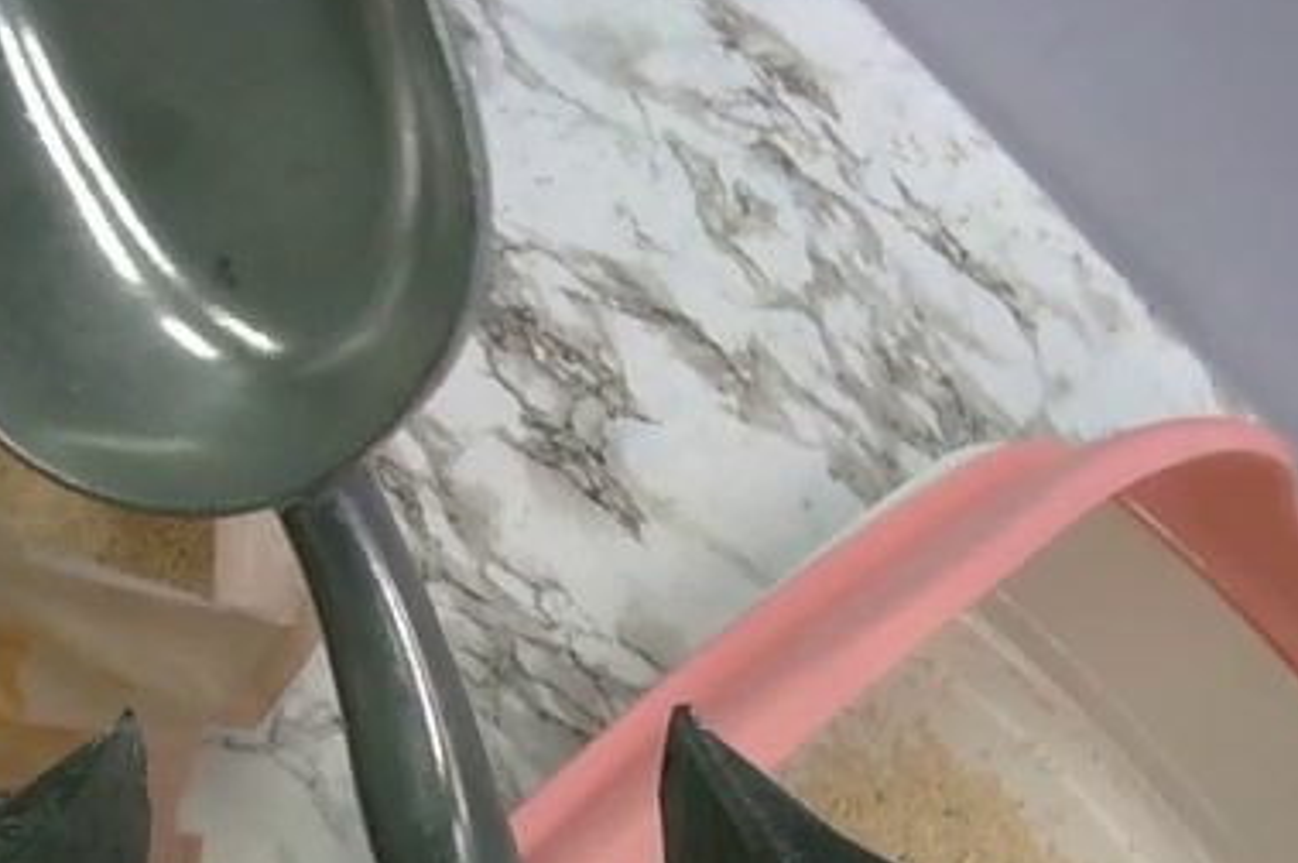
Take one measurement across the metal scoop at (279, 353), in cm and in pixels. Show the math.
Real size ≈ 6.5 cm
Edge pixels: (11, 444), (485, 284)
Size in pixels = √((485 − 11)² + (444 − 284)²) = 500 px
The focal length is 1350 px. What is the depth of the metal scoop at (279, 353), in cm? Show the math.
Distance from the camera = focal length × real size / size in pixels = 1350 × 6.5 / 500 = 17.6 cm
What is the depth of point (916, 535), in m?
0.461
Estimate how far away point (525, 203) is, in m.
0.602
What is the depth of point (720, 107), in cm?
65.9
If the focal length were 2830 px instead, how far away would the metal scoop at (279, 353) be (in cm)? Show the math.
Distance from the camera = focal length × real size / size in pixels = 2830 × 6.5 / 500 = 36.8 cm
